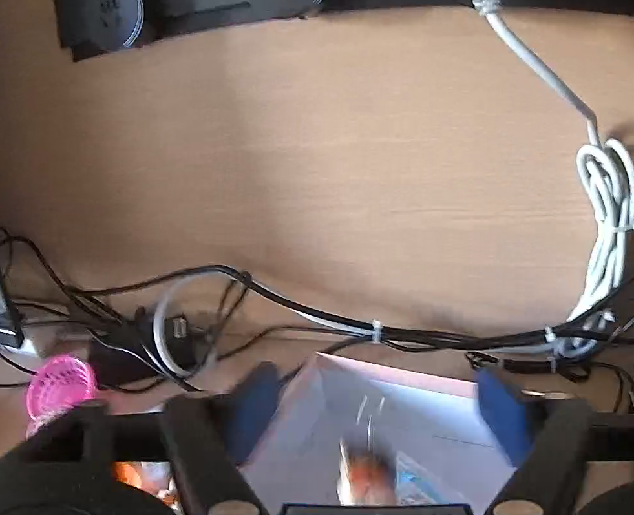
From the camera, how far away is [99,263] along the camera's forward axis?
0.493 m

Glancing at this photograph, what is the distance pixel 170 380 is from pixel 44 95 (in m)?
0.308

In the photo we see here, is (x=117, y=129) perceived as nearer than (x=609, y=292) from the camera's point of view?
No

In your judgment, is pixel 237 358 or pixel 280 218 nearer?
pixel 280 218

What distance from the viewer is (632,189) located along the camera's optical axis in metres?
0.274

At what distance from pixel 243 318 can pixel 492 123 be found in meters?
0.295

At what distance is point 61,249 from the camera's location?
19.70 inches

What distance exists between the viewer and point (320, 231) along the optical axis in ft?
1.314

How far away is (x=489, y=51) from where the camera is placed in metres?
0.295

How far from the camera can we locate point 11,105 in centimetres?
42.5

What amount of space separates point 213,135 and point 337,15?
0.142 metres

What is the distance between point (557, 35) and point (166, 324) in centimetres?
42.7

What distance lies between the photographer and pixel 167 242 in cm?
45.1

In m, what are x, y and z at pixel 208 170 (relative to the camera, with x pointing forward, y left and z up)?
(0.402, 0.094, 0.074)

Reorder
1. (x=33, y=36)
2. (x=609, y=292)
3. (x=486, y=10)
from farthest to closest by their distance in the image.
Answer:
(x=33, y=36) → (x=609, y=292) → (x=486, y=10)

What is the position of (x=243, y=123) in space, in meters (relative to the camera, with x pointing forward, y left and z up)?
(0.373, 0.060, 0.106)

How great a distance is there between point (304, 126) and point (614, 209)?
0.237 metres

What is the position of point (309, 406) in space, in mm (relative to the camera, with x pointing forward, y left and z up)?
(345, 7, -109)

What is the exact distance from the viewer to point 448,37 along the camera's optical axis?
298mm

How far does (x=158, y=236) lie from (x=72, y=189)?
0.375 ft

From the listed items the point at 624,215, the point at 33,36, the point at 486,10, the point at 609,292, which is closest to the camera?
the point at 486,10

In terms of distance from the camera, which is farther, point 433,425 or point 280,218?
point 280,218

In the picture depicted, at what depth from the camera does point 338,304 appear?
431mm
